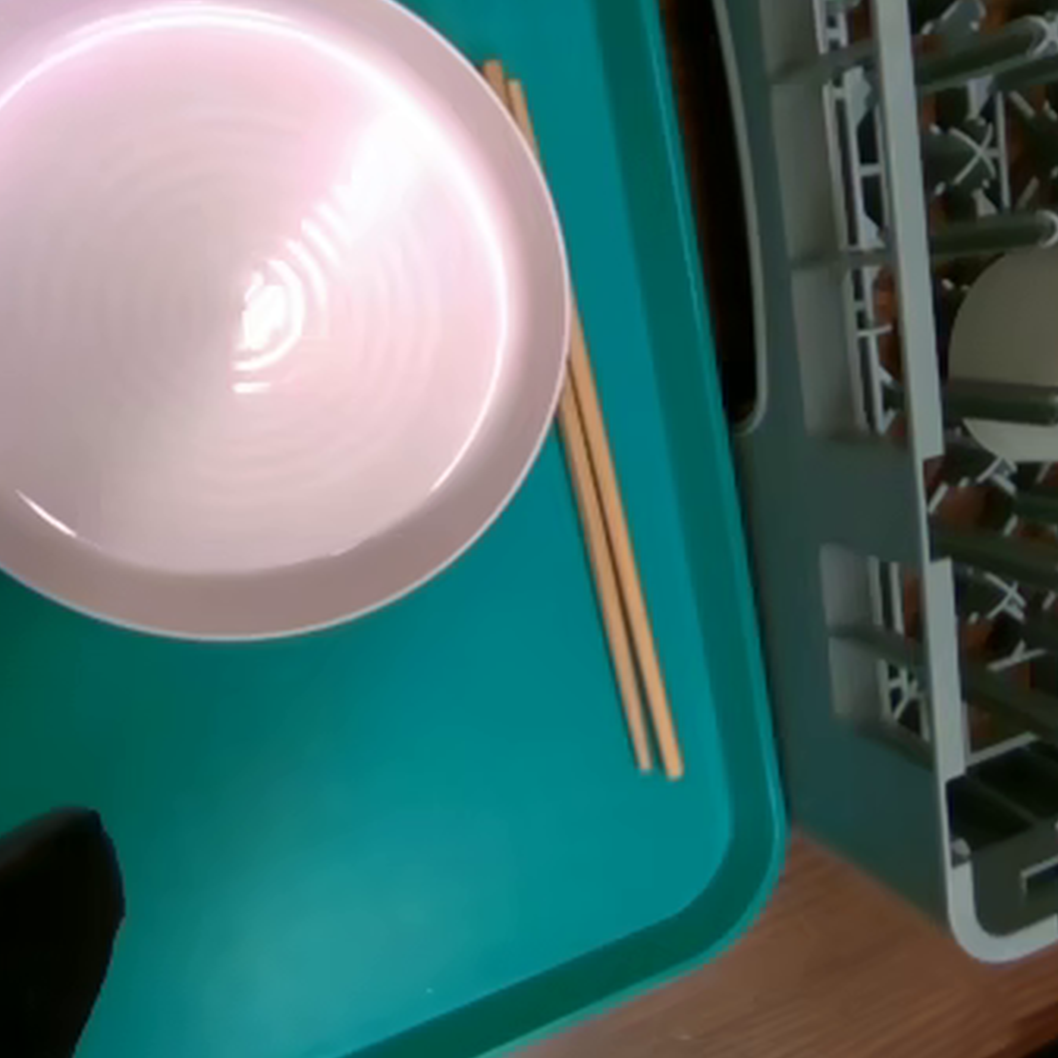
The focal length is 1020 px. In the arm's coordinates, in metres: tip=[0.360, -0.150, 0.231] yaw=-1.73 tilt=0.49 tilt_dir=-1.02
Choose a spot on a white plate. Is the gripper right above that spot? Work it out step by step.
White plate: at (202, 265)
Going straight down, the gripper lands at: (317, 510)
Offset right in the picture ≈ -0.030 m
Offset up in the picture ≈ 0.071 m
Picture right, in the arm's axes = (cos(yaw), sin(yaw)) = (cos(-1.73), sin(-1.73)) = (-0.159, -0.987)
Picture up, in the arm's axes = (-sin(yaw), cos(yaw)) = (0.987, -0.159)
Move = offset right × picture right + offset up × picture up = -0.030 × (-0.159, -0.987) + 0.071 × (0.987, -0.159) = (0.075, 0.018) m
New position = tip + move = (0.360, -0.150) + (0.075, 0.018) = (0.435, -0.132) m
Distance to move = √(0.075² + 0.018²) = 0.077 m
Lined up (within 0.02 m)? 0.077 ≥ 0.02, so no
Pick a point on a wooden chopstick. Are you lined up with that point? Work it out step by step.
Wooden chopstick: at (598, 500)
Going straight down, the gripper lands at: (317, 510)
Offset right in the picture ≈ 0.090 m
Offset up in the picture ≈ -0.002 m
Picture right, in the arm's axes = (cos(yaw), sin(yaw)) = (cos(-1.73), sin(-1.73)) = (-0.159, -0.987)
Picture up, in the arm's axes = (-sin(yaw), cos(yaw)) = (0.987, -0.159)
Move = offset right × picture right + offset up × picture up = 0.090 × (-0.159, -0.987) + (-0.002) × (0.987, -0.159) = (-0.016, -0.089) m
New position = tip + move = (0.360, -0.150) + (-0.016, -0.089) = (0.344, -0.239) m
Distance to move = √((-0.016)² + (-0.089)²) = 0.090 m
Lined up (within 0.02 m)? 0.090 ≥ 0.02, so no
